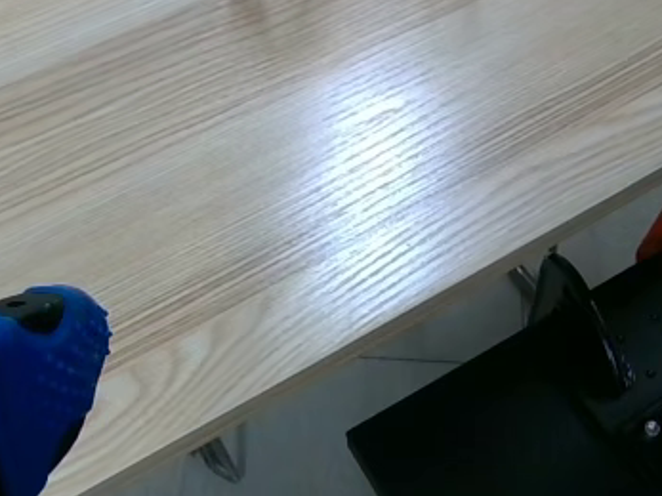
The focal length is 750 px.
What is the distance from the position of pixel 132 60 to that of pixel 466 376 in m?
0.30

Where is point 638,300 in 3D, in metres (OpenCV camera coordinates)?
(0.217, 0.037, 0.528)

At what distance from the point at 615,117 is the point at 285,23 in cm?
16.0

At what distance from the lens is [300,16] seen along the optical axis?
14.66 inches

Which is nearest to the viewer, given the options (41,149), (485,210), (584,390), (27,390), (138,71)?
(27,390)

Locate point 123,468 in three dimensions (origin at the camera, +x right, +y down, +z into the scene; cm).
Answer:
(-7.3, 7.7, 25.9)

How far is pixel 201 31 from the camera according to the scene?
0.37 metres

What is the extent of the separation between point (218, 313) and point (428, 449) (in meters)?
0.25

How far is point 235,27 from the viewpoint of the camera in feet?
1.22

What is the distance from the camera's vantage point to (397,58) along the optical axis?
354mm

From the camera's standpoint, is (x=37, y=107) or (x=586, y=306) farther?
(x=586, y=306)

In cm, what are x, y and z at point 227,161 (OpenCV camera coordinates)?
(-4.5, -3.7, 32.8)

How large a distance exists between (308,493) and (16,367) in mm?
933

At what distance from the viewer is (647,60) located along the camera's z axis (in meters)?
0.35

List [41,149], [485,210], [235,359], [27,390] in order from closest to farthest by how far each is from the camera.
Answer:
[27,390], [235,359], [485,210], [41,149]

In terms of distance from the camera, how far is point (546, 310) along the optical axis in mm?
554

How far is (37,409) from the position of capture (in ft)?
0.31

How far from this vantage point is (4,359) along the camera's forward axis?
0.09 m

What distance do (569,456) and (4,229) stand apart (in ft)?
1.18

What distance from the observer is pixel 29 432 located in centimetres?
9.4

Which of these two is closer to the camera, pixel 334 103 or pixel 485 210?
pixel 485 210

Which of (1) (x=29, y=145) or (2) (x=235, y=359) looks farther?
(1) (x=29, y=145)

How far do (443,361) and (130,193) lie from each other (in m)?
0.79
